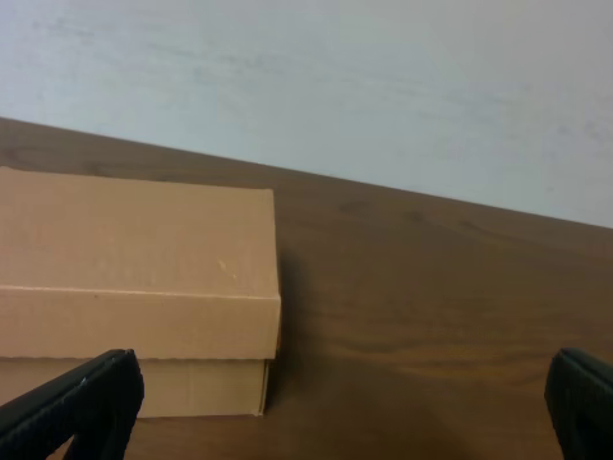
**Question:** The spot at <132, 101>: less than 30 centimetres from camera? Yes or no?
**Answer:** no

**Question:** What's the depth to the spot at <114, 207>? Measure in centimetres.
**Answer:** roughly 26.4 centimetres

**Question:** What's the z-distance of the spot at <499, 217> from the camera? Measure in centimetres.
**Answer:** roughly 57.5 centimetres

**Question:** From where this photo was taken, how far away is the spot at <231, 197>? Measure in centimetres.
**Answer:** roughly 29.8 centimetres

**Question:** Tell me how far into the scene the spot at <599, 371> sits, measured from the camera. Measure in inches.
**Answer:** roughly 2.9 inches

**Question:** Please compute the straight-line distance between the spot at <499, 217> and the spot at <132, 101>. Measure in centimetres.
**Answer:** roughly 55.4 centimetres

